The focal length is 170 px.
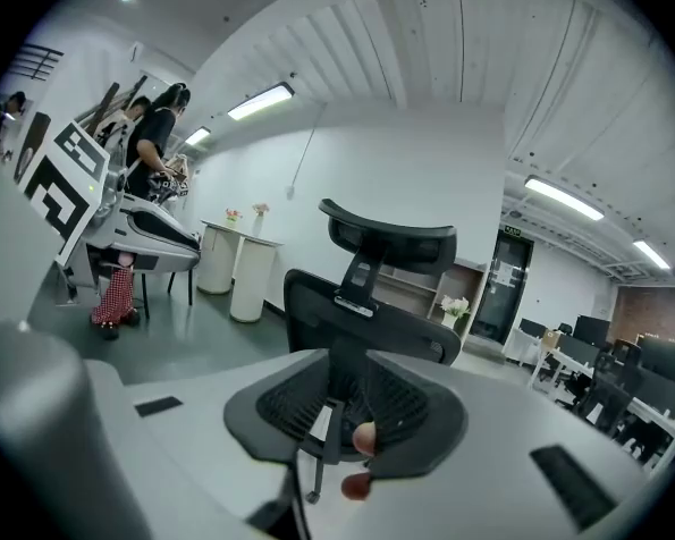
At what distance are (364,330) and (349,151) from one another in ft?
5.48

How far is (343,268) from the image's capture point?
140.4 cm

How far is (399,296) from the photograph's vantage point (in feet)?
3.91

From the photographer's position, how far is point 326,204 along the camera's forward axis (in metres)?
0.36

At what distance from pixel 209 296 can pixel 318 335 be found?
1.72 metres

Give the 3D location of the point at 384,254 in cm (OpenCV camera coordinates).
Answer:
(9.4, -3.1, 33.8)

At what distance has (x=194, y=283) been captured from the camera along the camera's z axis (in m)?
1.73

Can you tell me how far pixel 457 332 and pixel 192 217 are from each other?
15.211ft

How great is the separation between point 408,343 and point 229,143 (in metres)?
4.15

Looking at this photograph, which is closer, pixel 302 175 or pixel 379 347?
pixel 379 347

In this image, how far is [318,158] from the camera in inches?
63.51

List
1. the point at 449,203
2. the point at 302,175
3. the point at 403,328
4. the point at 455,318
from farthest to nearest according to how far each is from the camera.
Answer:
the point at 302,175 > the point at 449,203 > the point at 455,318 > the point at 403,328

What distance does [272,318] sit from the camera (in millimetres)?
1664

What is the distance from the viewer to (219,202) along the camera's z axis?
95.73 inches

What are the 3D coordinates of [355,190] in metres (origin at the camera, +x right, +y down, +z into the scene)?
(0.155, -0.701, 1.412)

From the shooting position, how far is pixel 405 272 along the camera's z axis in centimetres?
113.7

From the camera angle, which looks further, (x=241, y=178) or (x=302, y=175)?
(x=241, y=178)

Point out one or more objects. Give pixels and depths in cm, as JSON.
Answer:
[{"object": "chair", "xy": [371, 319], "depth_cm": 36.2}]
